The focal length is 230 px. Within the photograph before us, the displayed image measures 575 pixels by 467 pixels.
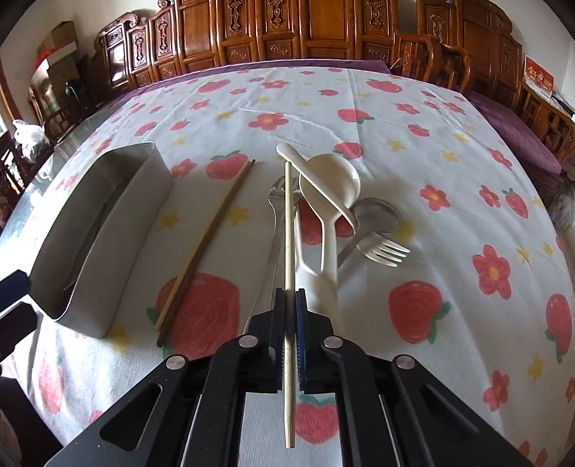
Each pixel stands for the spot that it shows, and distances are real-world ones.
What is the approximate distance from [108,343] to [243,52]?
4.310 ft

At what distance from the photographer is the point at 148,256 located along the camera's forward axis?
7.52 inches

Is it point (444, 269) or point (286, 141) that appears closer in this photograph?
point (444, 269)

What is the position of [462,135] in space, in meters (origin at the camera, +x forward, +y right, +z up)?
(0.276, 0.287, 0.164)

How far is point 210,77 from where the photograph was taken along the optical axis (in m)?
0.505

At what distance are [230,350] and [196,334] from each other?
0.314 feet

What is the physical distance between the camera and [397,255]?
17.0cm

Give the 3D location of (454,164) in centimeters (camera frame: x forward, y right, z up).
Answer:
(23.3, 21.5, 9.1)

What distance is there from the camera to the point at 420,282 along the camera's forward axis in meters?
0.156

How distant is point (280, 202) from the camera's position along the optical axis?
0.212 m

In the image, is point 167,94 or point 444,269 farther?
point 167,94

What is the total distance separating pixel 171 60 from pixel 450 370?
1634 millimetres

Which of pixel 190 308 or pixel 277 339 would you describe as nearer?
pixel 277 339

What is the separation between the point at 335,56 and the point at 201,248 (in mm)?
1158

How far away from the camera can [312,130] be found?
0.279 metres

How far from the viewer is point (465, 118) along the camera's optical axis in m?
0.314

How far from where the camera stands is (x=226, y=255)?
18.5 cm

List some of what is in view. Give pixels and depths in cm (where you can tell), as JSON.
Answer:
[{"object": "metal spoon bowl", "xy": [377, 215], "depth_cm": 19.0}, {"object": "metal fork", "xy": [384, 250], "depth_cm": 17.3}, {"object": "pale chopstick", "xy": [289, 226]}]
